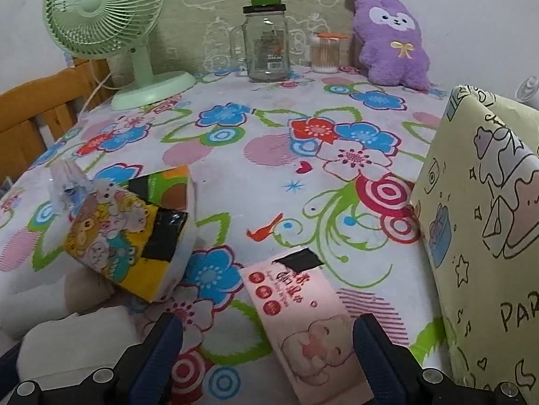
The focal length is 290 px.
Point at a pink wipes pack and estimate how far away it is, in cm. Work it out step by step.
Pixel: (307, 338)
Endpoints: (273, 352), (349, 314)
Size in pixels = sqrt((349 - 273)**2 + (352 - 314)**2) = 85 px
Real size ~ 3.9 cm
Distance = focal length * real size / size in pixels = 290 * 3.9 / 85 = 13.3 cm
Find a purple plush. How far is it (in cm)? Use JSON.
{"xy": [393, 44], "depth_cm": 37.0}
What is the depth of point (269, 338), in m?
0.127
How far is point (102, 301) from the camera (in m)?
0.153
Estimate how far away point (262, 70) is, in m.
0.414
